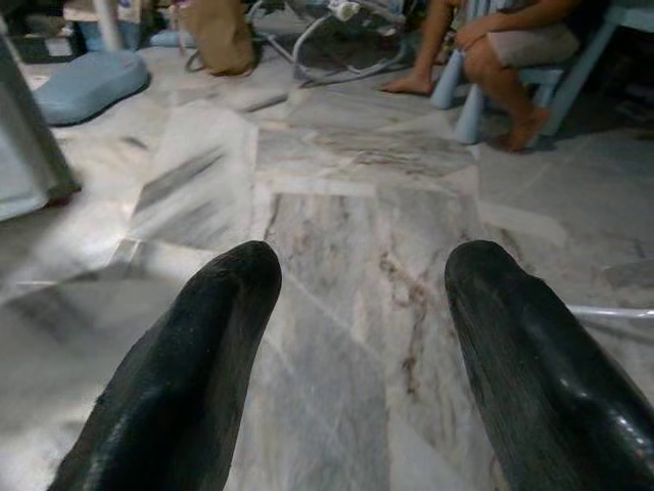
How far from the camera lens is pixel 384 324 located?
3.124 ft

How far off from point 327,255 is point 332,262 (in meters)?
0.026

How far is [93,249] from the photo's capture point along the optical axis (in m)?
1.009

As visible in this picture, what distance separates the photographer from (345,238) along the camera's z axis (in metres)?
1.115

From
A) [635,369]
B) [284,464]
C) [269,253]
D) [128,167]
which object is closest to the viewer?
[269,253]

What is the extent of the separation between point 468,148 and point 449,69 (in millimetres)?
327

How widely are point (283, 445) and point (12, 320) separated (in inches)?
24.98

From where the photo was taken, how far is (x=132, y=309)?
913 mm

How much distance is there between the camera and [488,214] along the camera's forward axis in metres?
1.241

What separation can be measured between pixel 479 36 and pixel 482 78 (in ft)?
0.384

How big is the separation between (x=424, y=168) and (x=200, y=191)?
0.709 meters

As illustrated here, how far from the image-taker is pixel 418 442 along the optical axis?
795 mm

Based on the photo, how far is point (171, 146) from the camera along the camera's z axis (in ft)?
4.293

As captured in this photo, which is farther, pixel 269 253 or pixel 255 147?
pixel 255 147

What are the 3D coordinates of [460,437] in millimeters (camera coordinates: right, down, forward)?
(259, 385, 809)

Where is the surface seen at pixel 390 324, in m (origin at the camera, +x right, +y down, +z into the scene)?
(0.144, 0.194, 0.954)

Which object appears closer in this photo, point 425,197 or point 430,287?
point 430,287

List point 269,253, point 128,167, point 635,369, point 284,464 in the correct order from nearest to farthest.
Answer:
point 269,253 → point 284,464 → point 635,369 → point 128,167

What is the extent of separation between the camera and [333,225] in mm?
1143

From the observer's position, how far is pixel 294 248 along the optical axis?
107.5 cm

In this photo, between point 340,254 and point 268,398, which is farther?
point 340,254

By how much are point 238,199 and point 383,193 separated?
429mm

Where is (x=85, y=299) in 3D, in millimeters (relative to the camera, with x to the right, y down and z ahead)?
(-541, 131, 920)
